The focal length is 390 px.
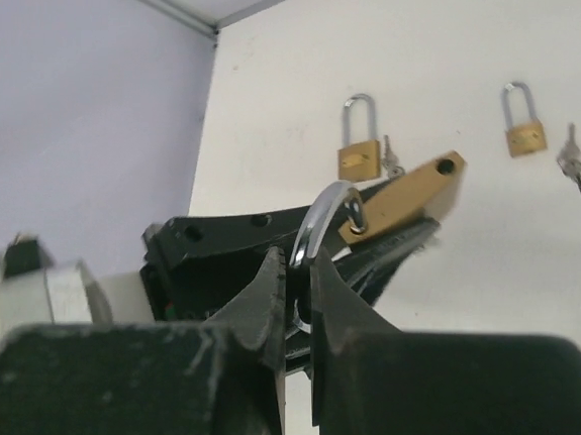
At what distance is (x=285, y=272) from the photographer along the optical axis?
119 mm

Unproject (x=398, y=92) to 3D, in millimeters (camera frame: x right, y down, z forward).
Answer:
(130, -150, 464)

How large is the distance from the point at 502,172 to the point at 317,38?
1.130ft

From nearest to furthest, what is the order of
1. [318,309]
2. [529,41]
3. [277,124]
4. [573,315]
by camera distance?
1. [318,309]
2. [573,315]
3. [529,41]
4. [277,124]

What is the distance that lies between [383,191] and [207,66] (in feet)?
2.511

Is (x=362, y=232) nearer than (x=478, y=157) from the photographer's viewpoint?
Yes

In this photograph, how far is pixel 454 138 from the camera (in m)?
0.408

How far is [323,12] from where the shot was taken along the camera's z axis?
1.889 ft

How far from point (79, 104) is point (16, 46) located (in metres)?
0.114

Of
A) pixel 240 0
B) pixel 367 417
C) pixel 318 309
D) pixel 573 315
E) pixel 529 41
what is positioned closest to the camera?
pixel 367 417

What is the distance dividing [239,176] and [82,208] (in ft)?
0.940

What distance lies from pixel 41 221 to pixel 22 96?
0.200 m

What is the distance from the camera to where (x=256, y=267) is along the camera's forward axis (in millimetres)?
175

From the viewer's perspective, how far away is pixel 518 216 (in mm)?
354

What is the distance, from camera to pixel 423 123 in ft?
1.430

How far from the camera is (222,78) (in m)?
0.744

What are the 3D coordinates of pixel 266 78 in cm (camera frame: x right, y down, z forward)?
(-4.0, -23.1, 64.9)

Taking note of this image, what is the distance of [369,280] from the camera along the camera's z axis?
0.637 feet

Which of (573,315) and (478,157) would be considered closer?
(573,315)

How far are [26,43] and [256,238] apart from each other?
25.99 inches

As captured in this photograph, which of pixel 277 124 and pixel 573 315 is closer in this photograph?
pixel 573 315

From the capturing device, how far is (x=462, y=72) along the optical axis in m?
0.411

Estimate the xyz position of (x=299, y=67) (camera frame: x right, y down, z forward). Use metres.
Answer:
(0.014, -0.230, 0.596)
